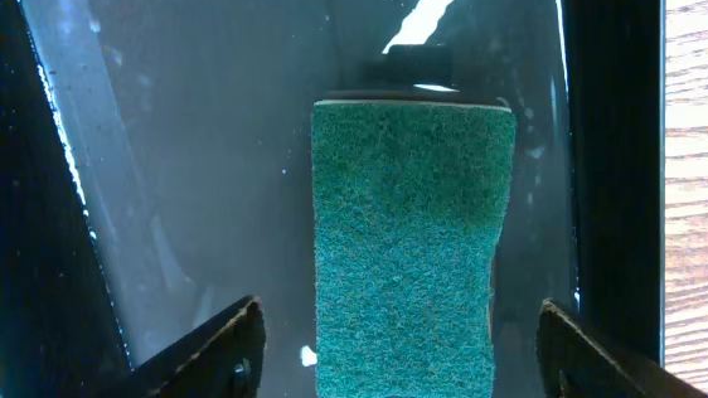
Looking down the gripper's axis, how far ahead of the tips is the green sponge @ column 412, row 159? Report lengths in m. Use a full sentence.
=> Measured along the approach axis, the fingertips are short of the green sponge by 0.03 m.
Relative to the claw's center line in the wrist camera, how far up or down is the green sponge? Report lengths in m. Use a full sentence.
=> In the end effector frame, the vertical misalignment between the approach axis and the green sponge is 0.03 m up.
